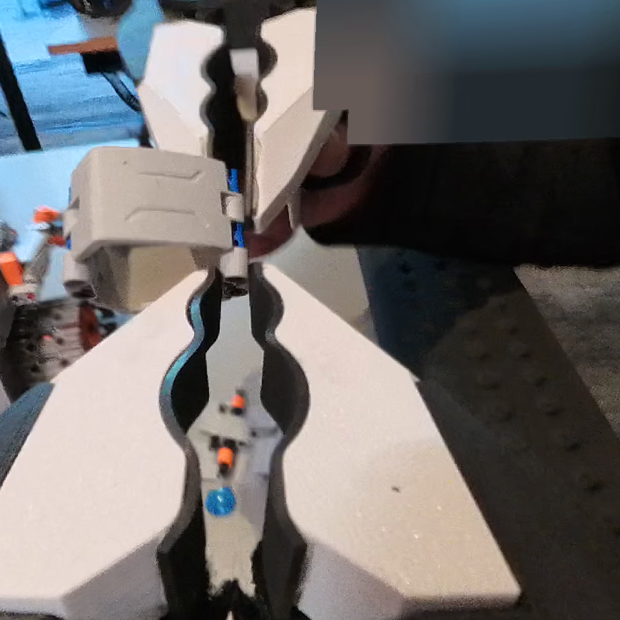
what depth is the grey curved panel near (147, 208) at
A rough figure will do. Tell me briefly. About 13 cm from the camera.
What distance separates the surface at (412, 496) from the camera? A rough figure will do. Answer in a sentence. I'd say 8 cm.
I'd like the distance from the camera to the surface at (604, 488). A rough figure will do. Tell me briefly. 28 cm from the camera.
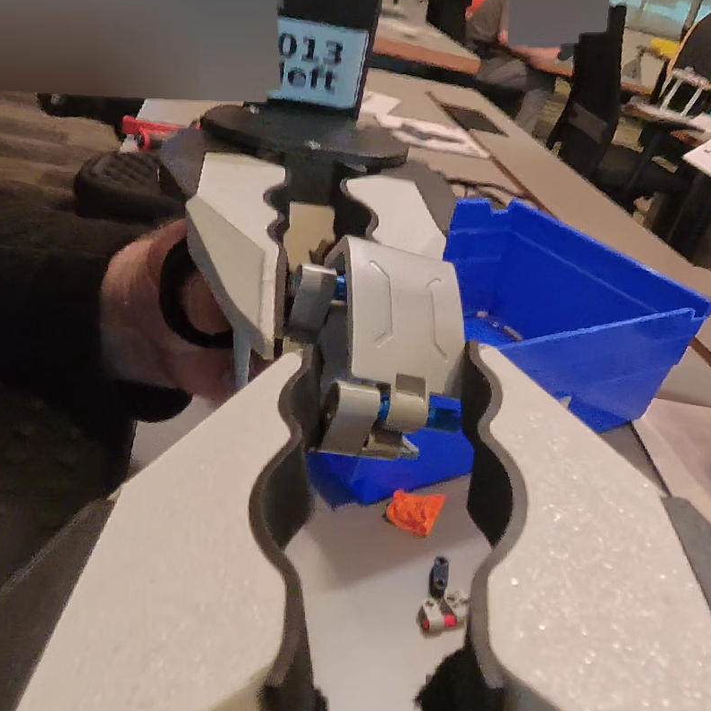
what depth is the surface at (461, 1) at
A rough figure will do. Tell me briefly. About 397 cm from the camera.
What distance separates the assembly near (389, 334) from the camera? A rough figure will do. Answer in a sentence. I'd say 14 cm.
I'd like the distance from the camera to the surface at (157, 358). A rough figure will do. Tell me briefly. 32 cm from the camera.
